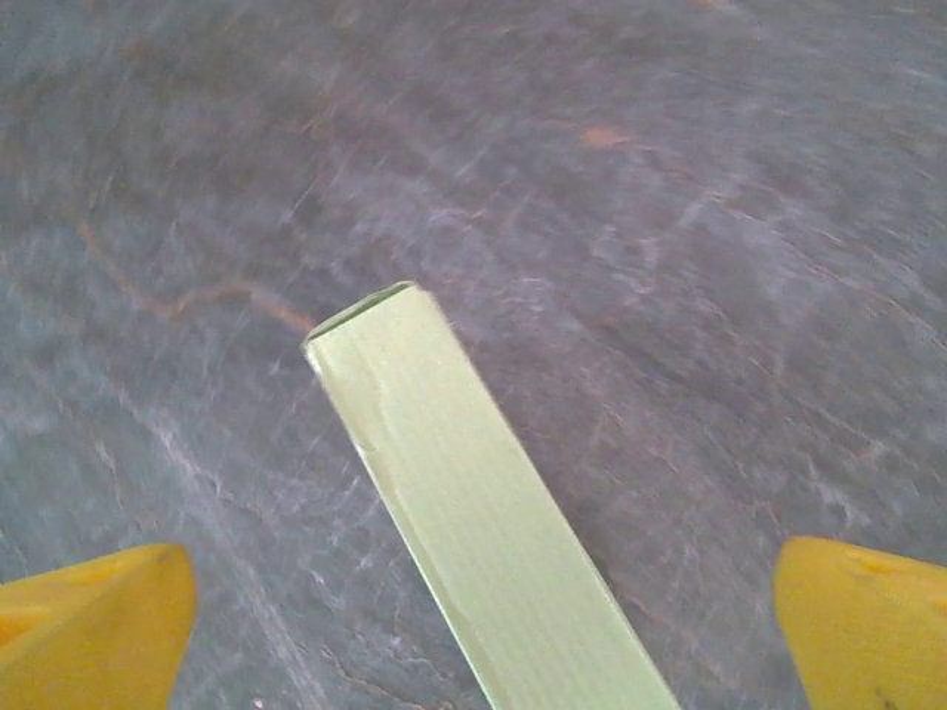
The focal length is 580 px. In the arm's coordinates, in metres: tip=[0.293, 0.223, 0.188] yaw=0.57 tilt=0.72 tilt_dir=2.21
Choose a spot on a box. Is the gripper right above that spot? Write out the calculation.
Box: at (466, 503)
Where the gripper would land: (496, 541)
Error right in the image ≈ -0.008 m
Error up in the image ≈ 0.010 m
Image right, in the arm's axes = (cos(yaw), sin(yaw)) = (cos(0.57), sin(0.57)) = (0.842, 0.540)
Image up, in the arm's axes = (-sin(yaw), cos(yaw)) = (-0.540, 0.842)
Move = error right × image right + error up × image up = -0.008 × (0.842, 0.540) + 0.010 × (-0.540, 0.842) = (-0.012, 0.004) m
Goal = tip + move = (0.293, 0.223) + (-0.012, 0.004) = (0.281, 0.227) m
Length of the move = √((-0.012)² + 0.004²) = 0.013 m
Lined up (within 0.02 m)? 0.013 < 0.02, so yes
